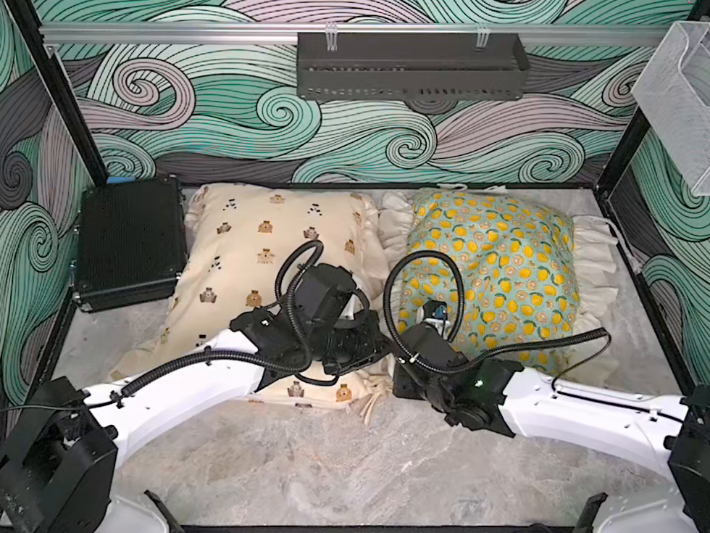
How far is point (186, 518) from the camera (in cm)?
78.9
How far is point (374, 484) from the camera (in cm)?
82.1
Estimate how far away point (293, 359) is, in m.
0.60
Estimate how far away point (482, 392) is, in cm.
61.1
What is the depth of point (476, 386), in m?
0.62
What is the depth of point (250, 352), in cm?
56.6
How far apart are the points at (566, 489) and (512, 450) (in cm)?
9.2
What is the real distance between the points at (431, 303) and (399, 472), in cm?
27.5
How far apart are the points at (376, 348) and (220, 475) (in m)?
0.35
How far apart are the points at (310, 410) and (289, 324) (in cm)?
32.9
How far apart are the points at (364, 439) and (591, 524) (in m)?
0.34
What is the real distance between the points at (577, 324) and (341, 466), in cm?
49.6
